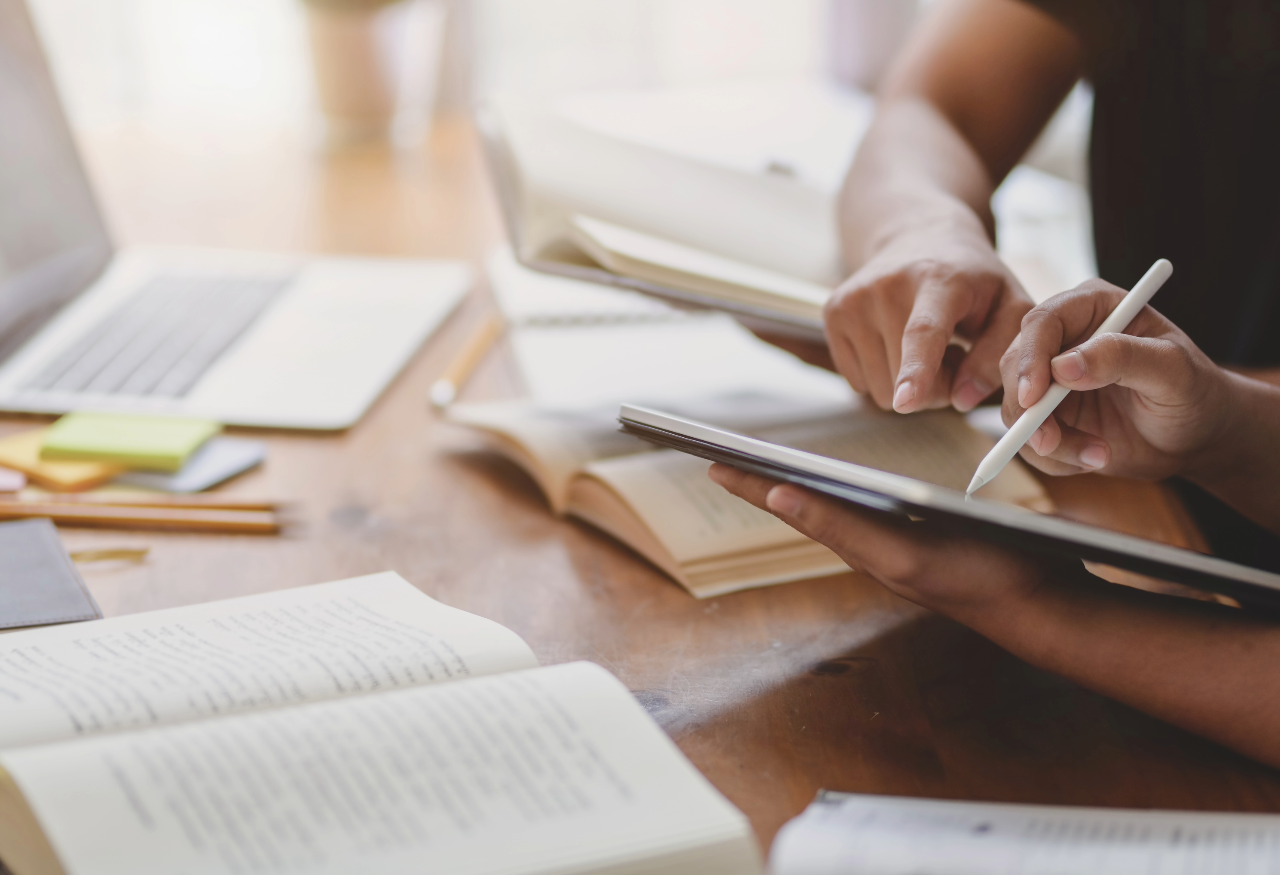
The green sticky note located at (127,439) appears at a camera distance of 83 cm.
The camera is separated from the white pen by 67 cm.
The laptop keyboard is at a depth of 98 cm.
The laptop keyboard located at (161,335) and the open book located at (709,512) sit about 39 cm from each other.
Looking through the camera, the open book located at (709,512) is about 76 cm away.
